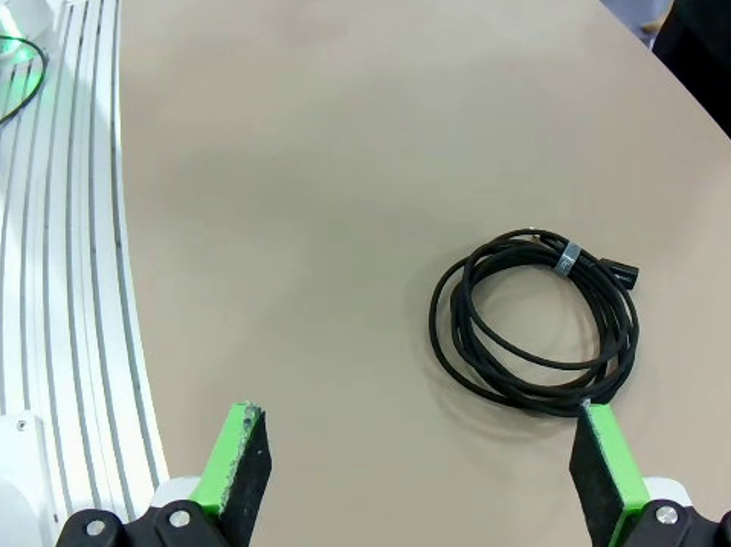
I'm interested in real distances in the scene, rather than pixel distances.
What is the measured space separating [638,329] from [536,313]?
3.19 inches

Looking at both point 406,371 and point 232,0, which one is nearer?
point 406,371

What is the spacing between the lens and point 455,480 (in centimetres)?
30.8

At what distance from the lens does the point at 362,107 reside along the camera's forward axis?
1.554ft

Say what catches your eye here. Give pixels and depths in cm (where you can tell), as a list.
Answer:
- table [292,131]: 45.4 cm
- small tie [563,261]

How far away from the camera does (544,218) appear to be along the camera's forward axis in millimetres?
418

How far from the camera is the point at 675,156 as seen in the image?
474 mm

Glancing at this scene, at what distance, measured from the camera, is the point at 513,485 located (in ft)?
1.01

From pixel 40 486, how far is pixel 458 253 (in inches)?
16.12

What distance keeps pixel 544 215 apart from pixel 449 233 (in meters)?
0.08

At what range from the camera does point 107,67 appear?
2.361 feet

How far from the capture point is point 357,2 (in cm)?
57.2

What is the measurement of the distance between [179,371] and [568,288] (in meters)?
0.28

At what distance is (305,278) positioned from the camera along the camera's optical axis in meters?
0.38

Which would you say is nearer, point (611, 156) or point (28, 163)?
point (611, 156)

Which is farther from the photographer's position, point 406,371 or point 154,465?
point 154,465

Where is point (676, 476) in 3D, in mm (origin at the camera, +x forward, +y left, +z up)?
(310, -206, -136)

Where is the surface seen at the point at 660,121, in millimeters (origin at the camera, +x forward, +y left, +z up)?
(501, -303, 161)
